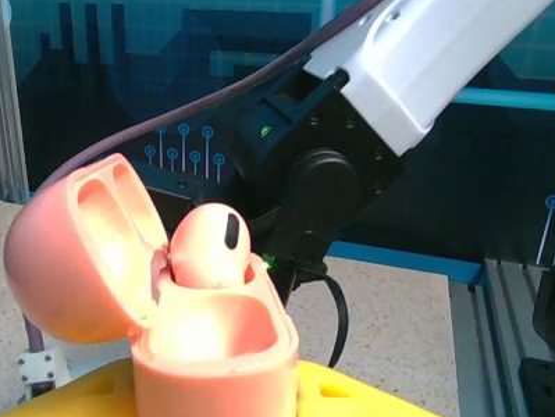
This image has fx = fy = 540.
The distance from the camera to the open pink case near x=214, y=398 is 59 mm.
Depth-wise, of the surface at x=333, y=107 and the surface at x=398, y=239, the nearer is the surface at x=333, y=107.
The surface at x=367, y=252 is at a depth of 763 mm.
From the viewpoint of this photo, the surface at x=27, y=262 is 58 mm away.
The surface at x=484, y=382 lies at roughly 531 mm from the camera.
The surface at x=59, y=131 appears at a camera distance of 824 mm.
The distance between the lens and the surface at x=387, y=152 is 265 mm.
